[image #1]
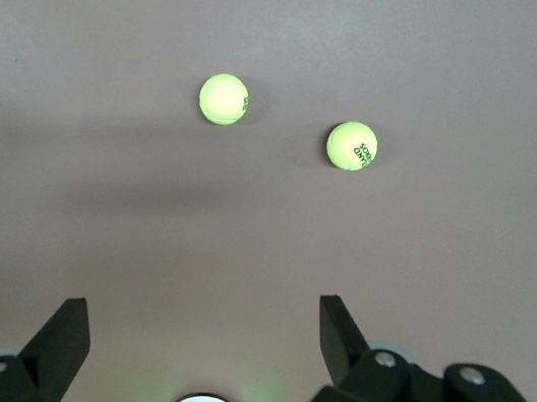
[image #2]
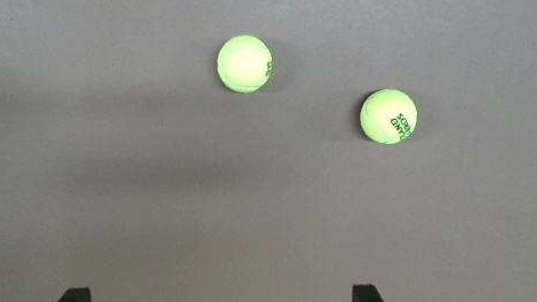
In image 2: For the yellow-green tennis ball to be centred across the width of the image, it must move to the left.
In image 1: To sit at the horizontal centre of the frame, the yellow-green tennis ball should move left.
